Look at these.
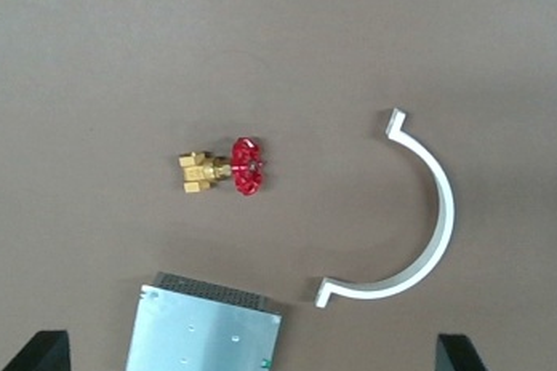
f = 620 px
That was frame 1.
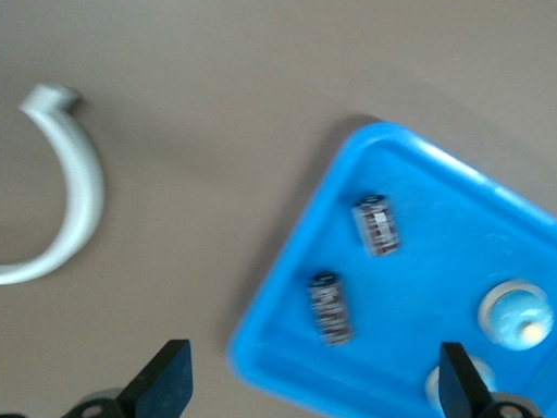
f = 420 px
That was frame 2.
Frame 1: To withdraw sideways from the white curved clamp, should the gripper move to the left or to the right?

left

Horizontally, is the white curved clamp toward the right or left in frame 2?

left

